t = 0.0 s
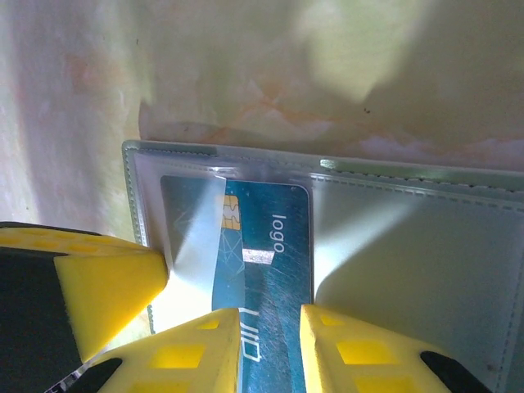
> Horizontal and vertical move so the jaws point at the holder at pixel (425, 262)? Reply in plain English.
Relative to where the gripper currently aims, the holder at pixel (425, 262) lies 3.5 cm right and 2.9 cm up.
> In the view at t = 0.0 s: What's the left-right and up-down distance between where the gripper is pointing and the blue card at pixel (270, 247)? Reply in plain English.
The lateral and vertical move bringing the gripper in line with the blue card at pixel (270, 247) is 0.0 cm right and 1.5 cm up.
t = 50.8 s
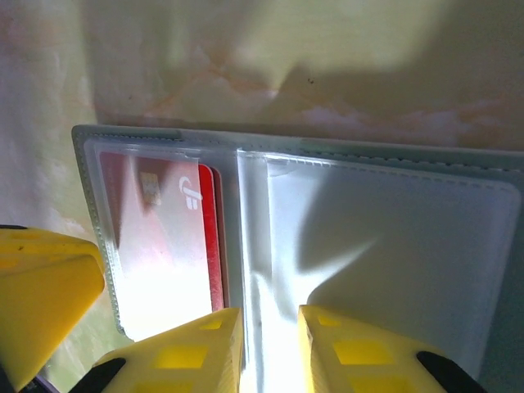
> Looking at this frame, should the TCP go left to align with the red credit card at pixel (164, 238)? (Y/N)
Y
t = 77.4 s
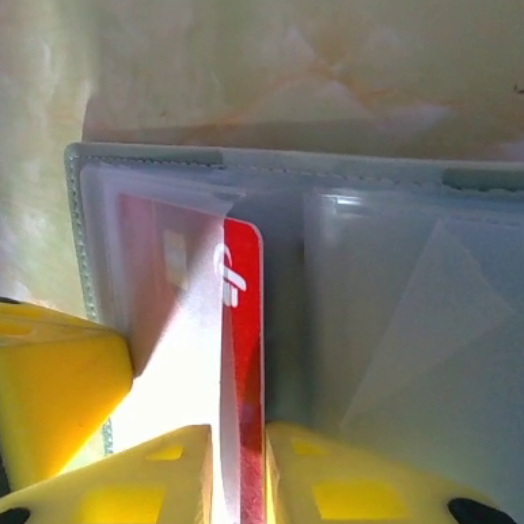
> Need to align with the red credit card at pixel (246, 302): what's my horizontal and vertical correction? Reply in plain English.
Centering the claw on the red credit card at pixel (246, 302) means moving it 0.1 cm right and 2.5 cm up.
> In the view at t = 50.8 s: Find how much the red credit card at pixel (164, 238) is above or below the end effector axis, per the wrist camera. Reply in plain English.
Looking through the wrist camera, the vertical separation between the gripper's forward line and the red credit card at pixel (164, 238) is 1.0 cm up.
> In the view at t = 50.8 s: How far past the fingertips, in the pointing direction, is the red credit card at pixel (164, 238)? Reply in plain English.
The gripper's remaining advance to be level with the red credit card at pixel (164, 238) is 3.0 cm.
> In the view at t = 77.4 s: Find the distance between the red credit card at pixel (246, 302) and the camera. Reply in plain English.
The photo places the red credit card at pixel (246, 302) at a depth of 9.0 cm.
